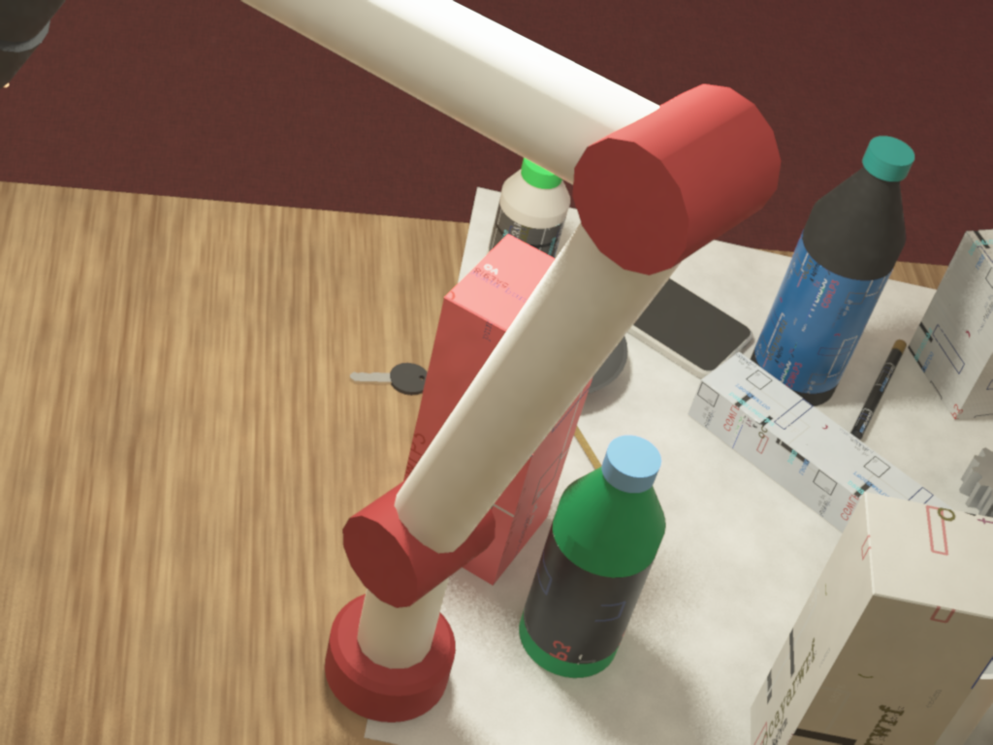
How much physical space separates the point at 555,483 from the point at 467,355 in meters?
0.152

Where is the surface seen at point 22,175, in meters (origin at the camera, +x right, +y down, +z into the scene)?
(-0.702, -0.292, 2.437)

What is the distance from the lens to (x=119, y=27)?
273.7cm

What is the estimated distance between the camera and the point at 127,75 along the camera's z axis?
265.1 cm

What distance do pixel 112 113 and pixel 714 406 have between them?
168.9cm

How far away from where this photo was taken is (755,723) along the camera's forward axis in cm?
96.2

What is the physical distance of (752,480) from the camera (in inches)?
43.90

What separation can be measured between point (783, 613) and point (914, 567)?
0.775 feet

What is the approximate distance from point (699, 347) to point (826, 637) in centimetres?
36.7

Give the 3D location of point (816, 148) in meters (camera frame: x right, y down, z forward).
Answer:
(0.558, -0.389, 2.866)

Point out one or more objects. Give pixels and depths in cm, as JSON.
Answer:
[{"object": "key", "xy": [398, 378], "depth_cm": 111.6}]

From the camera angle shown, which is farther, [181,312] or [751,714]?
[181,312]

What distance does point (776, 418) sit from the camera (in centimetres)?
110.9

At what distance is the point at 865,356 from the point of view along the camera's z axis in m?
1.227

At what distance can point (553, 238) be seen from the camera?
1180 millimetres

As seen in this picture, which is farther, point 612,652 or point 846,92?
point 846,92

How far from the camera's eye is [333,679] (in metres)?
0.926
